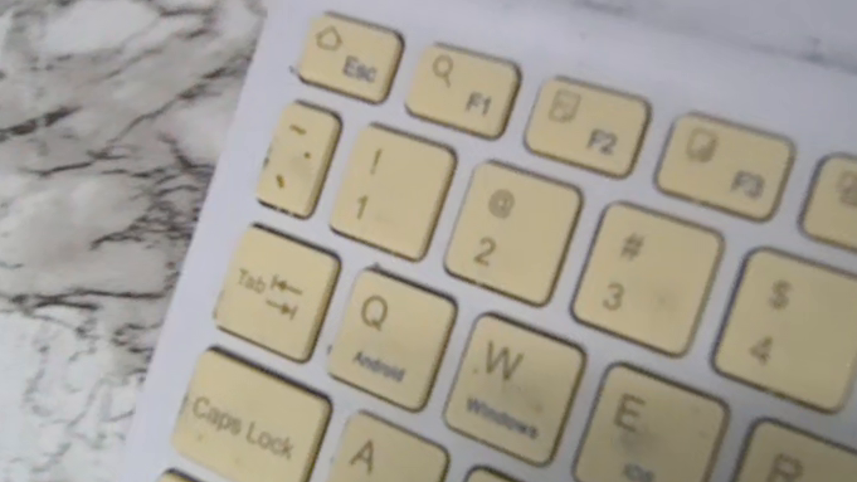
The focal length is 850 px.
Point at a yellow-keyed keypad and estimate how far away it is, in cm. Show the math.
Pixel: (642, 287)
Edges: (627, 337), (667, 218)
Apparent span = √((667 − 627)² + (337 − 218)²) = 126 px
Physical span ≈ 1.3 cm
Distance = focal length × physical span ÷ apparent span = 850 × 1.3 ÷ 126 = 8.8 cm
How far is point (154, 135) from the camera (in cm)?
12.2
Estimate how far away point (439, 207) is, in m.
0.101
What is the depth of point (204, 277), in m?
0.109
